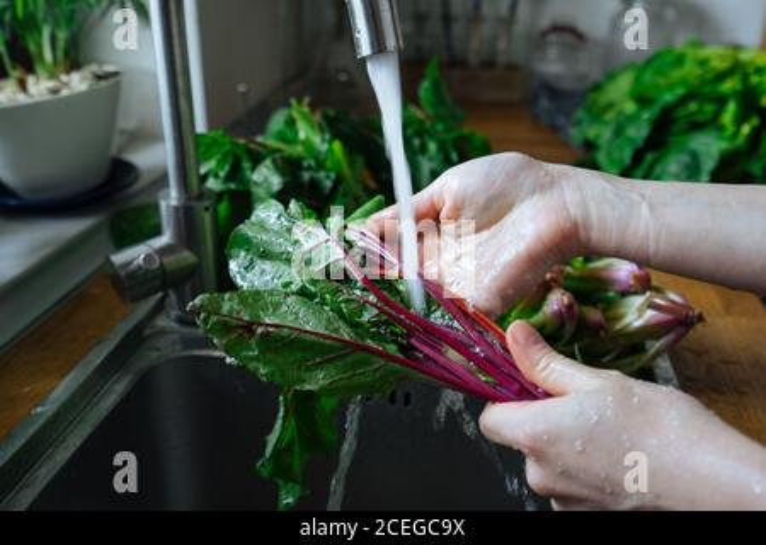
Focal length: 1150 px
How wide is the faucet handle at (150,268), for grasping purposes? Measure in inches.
That'd be about 1.6 in.
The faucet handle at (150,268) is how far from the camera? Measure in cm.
The faucet handle at (150,268) sits about 91.1 cm away.
